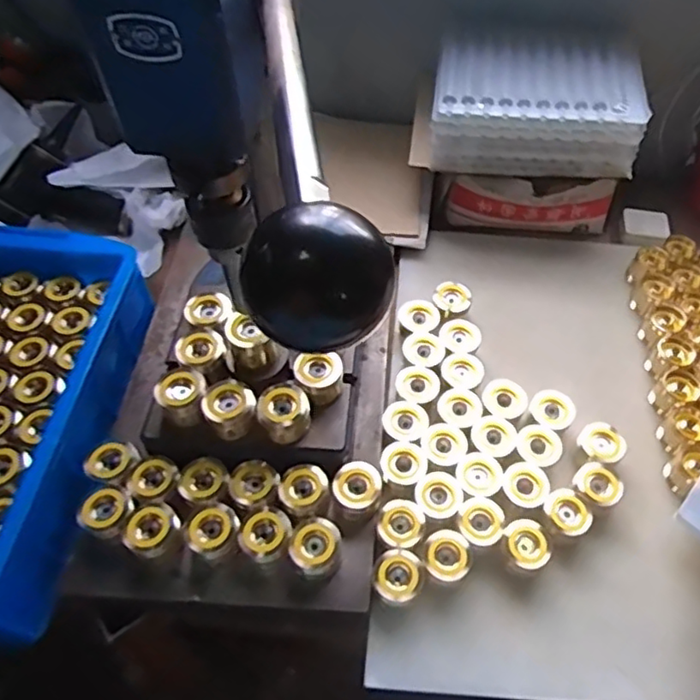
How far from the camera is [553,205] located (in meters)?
0.71

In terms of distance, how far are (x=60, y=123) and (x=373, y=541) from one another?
60.4 cm

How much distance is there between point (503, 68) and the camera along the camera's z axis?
2.150ft

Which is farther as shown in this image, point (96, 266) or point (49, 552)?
point (96, 266)

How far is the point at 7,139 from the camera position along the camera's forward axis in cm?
72.2

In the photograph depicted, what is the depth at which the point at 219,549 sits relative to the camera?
49.9cm

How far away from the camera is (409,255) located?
2.414 ft

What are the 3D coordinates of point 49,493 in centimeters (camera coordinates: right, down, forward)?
(-24.0, 11.5, 52.3)

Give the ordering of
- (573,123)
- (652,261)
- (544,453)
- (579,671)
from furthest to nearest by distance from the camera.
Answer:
(652,261), (573,123), (544,453), (579,671)

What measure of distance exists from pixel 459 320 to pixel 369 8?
0.36m

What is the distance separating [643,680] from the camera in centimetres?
48.0

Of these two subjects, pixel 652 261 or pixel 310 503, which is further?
pixel 652 261

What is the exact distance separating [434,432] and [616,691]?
0.25 m

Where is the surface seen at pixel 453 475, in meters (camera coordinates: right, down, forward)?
(0.094, 0.112, 0.550)

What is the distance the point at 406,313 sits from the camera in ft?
2.15

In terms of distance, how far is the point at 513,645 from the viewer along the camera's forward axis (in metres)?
0.51

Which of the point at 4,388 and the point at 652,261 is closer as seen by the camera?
the point at 4,388

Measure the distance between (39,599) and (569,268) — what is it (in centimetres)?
63.1

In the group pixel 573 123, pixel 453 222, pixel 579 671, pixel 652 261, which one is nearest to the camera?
pixel 579 671

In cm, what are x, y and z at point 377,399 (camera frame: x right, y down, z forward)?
(2.9, 4.9, 61.7)

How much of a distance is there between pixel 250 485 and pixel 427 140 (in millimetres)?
413

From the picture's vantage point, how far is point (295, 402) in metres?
0.52

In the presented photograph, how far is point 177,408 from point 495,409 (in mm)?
289
